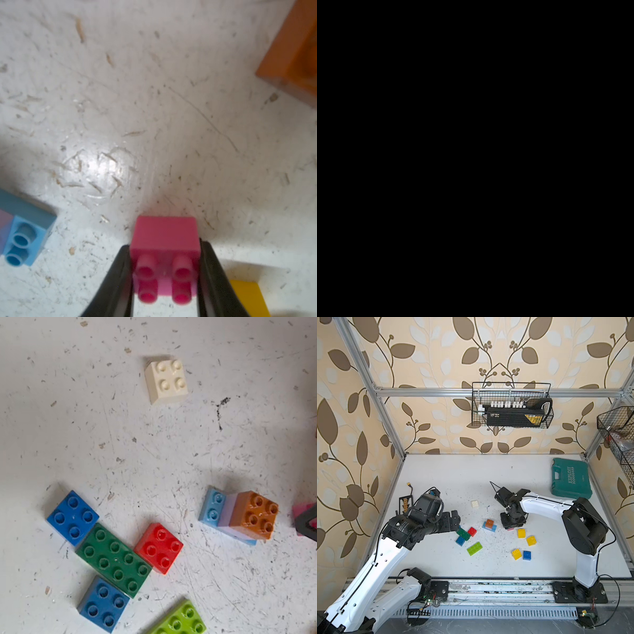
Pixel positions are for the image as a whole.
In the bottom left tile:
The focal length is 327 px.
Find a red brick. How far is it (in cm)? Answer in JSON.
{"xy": [158, 549], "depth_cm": 28.5}
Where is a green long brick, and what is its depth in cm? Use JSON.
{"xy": [114, 562], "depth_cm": 28.2}
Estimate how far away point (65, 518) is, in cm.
26.2
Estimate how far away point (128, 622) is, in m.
0.29
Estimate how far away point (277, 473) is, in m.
0.35
